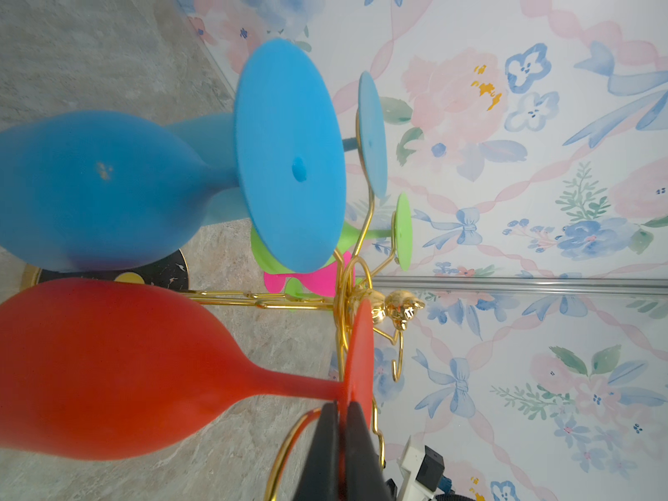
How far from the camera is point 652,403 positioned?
0.60 metres

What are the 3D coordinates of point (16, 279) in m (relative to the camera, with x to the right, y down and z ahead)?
(-0.280, 0.024, 0.253)

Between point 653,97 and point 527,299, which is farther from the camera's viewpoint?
point 527,299

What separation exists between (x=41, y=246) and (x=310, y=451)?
165 mm

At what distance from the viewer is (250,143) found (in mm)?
80

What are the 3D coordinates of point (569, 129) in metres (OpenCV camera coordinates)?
(0.392, -0.188, 0.463)

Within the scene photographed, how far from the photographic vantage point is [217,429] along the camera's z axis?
45.0cm

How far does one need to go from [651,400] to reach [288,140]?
951 mm

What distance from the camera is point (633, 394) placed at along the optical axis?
0.62 meters

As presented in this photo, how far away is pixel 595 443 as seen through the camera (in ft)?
1.96

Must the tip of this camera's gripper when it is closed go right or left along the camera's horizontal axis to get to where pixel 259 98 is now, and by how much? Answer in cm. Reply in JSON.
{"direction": "left", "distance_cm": 2.3}

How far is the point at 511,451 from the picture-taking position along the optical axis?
2.106 ft

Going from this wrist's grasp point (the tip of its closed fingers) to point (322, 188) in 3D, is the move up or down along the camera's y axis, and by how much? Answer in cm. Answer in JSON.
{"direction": "up", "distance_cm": 7.8}

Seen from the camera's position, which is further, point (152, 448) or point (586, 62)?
point (586, 62)

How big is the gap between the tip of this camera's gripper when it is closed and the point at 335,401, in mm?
8

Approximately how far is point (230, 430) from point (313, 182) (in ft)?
1.66

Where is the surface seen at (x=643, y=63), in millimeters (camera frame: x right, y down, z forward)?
(418, -236, 377)

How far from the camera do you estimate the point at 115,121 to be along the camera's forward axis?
14.0 centimetres

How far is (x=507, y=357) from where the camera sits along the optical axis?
748 millimetres

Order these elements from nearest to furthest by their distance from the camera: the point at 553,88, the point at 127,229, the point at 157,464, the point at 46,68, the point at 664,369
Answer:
the point at 127,229 < the point at 46,68 < the point at 157,464 < the point at 553,88 < the point at 664,369

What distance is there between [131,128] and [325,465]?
0.520 feet

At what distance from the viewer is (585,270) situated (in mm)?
732

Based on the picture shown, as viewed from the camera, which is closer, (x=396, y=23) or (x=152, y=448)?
(x=152, y=448)

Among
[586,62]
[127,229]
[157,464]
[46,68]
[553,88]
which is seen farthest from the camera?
[553,88]

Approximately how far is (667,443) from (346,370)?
0.90 metres

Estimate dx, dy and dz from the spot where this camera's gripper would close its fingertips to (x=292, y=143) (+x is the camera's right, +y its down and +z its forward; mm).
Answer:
(-16, -88, 8)

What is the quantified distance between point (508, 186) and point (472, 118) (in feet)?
0.59
